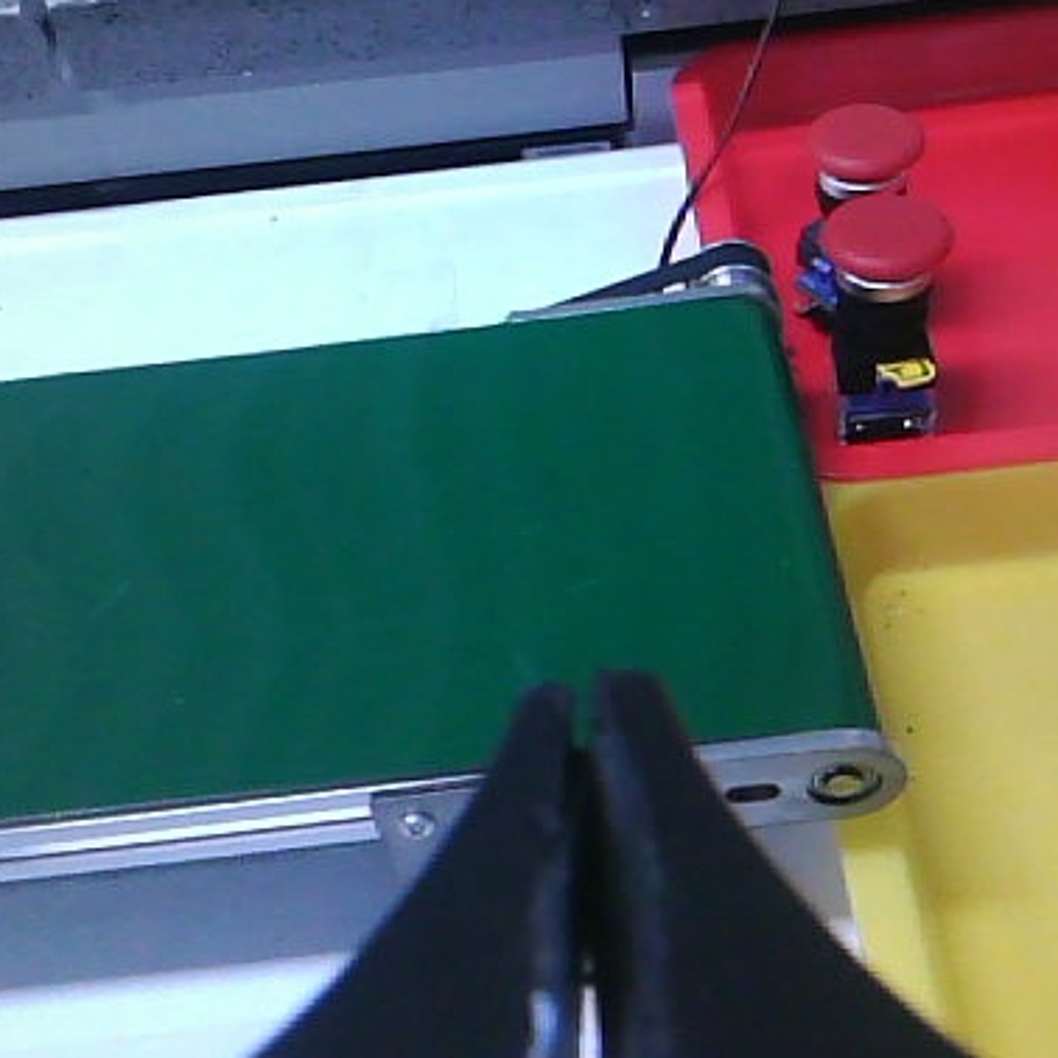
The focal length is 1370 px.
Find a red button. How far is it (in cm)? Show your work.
Position in the image: (863, 144)
Opposite edges: (810, 144), (922, 144)
Size in the image = 922 − 810 = 112 px
Real size ≈ 3.5 cm
Depth = focal length × real size / size in the image = 1370 × 3.5 / 112 = 42.8 cm
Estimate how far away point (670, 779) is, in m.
0.09
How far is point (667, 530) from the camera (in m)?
0.34
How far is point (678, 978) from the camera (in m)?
0.07
